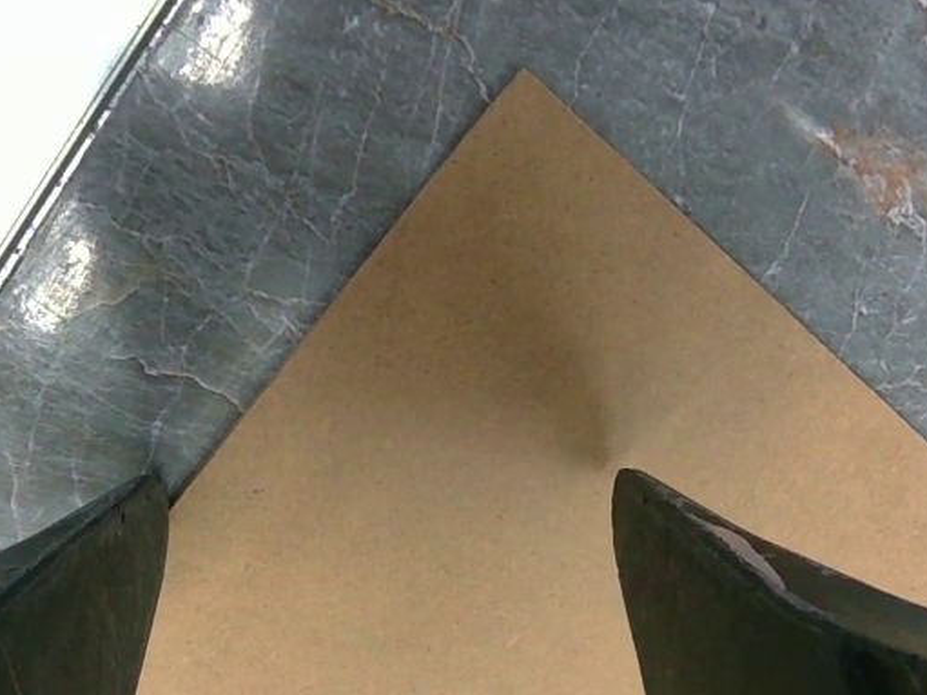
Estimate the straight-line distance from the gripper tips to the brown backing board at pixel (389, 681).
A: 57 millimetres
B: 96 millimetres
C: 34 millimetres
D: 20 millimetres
A: 57 millimetres
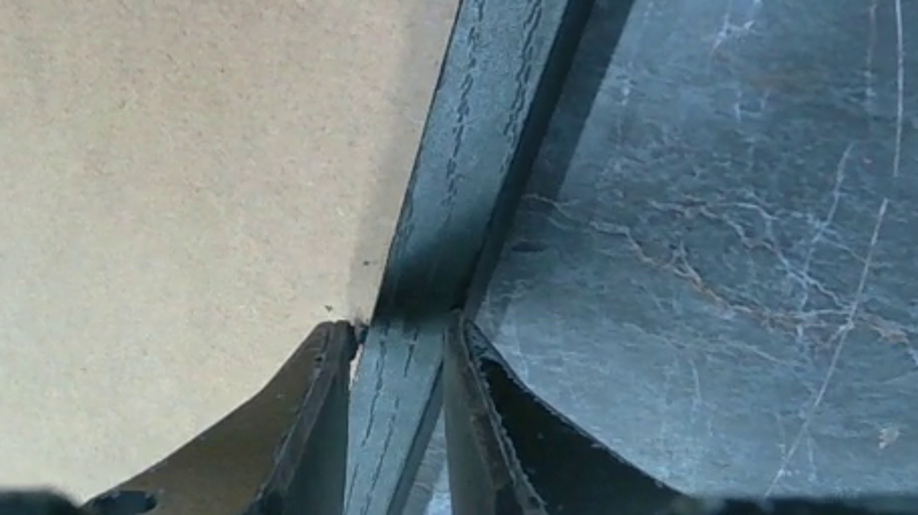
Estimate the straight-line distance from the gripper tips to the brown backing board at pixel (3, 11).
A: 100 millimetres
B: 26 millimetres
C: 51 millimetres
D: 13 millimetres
A: 100 millimetres
